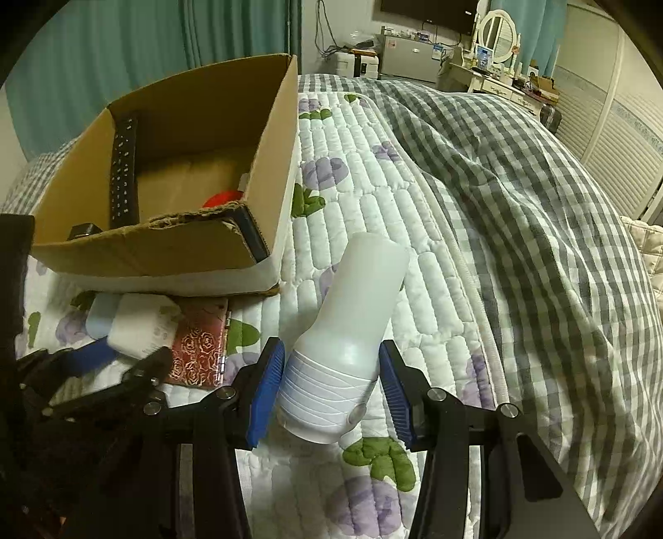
How far off is the spot at (124, 355) from whoever took this picture, in cm? Round it. Answer: The spot at (124, 355) sits about 14 cm away.
How far off is the spot at (191, 137) from whoever took this picture, in cm? Round it. Answer: The spot at (191, 137) sits about 23 cm away.
How far off is the spot at (226, 320) from whoever took this picture, in cm? Round it. Answer: The spot at (226, 320) sits about 17 cm away.
How far off is the spot at (353, 293) from whoever took this picture, in cm? Round it. Answer: The spot at (353, 293) sits about 11 cm away.
